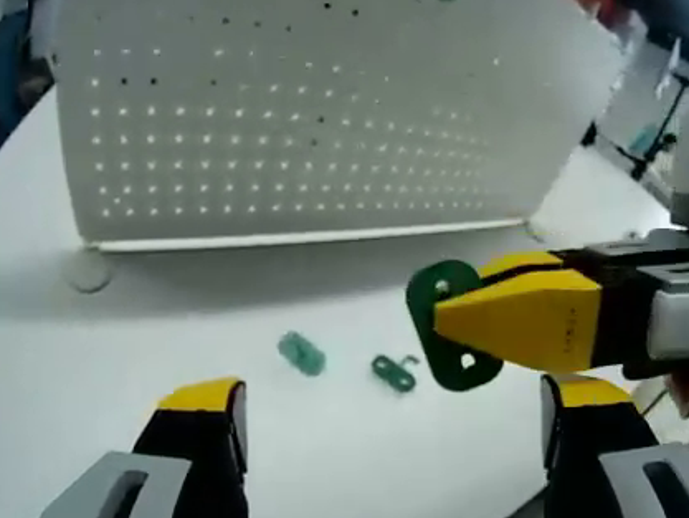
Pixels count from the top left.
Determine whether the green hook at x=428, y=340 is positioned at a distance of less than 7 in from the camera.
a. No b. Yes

b. Yes

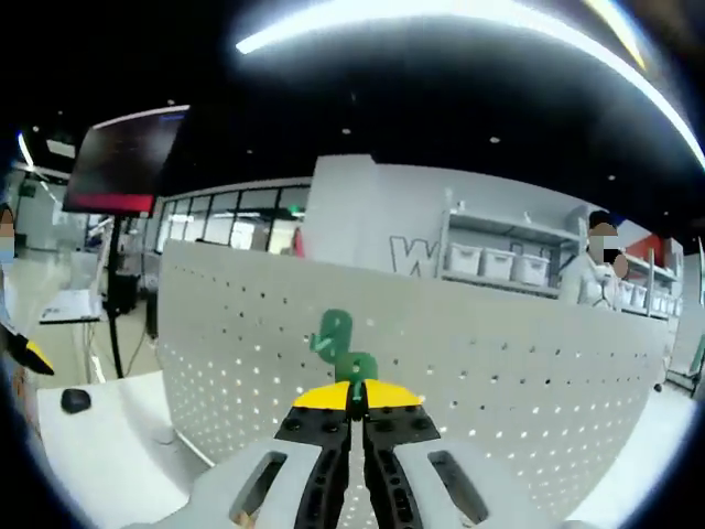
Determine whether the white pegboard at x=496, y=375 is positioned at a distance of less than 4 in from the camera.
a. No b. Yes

a. No

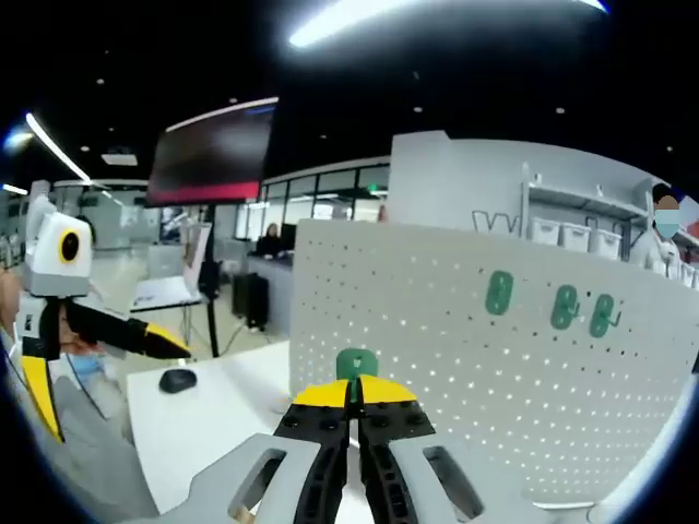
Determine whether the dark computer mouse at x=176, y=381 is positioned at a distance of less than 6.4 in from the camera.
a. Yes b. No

b. No

